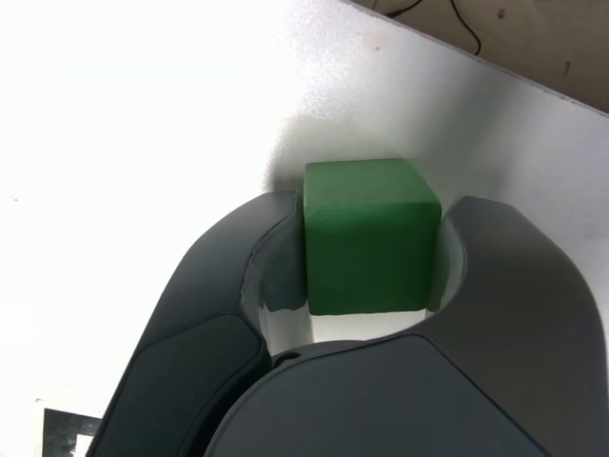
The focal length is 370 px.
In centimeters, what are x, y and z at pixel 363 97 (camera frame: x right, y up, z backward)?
(2.1, 4.5, -12.8)

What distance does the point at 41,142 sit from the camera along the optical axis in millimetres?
133

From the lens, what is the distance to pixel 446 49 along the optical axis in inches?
4.75

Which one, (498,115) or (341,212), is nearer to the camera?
(341,212)

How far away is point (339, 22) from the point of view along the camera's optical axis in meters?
0.117

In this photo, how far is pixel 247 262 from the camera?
3.44 inches

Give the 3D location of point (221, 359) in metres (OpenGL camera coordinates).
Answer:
(-0.014, -0.023, -0.066)

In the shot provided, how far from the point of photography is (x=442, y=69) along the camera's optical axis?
123mm

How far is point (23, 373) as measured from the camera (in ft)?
0.619

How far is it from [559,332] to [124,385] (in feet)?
0.244

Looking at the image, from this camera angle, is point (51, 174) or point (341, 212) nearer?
point (341, 212)

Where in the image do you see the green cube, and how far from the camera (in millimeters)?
(369, 234), 104 millimeters

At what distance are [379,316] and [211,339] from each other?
11.7 centimetres

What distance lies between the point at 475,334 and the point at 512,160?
0.332 ft

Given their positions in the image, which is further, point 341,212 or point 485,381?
point 341,212

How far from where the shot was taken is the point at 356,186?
0.371 feet

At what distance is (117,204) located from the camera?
5.72 inches

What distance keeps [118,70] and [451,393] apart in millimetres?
132
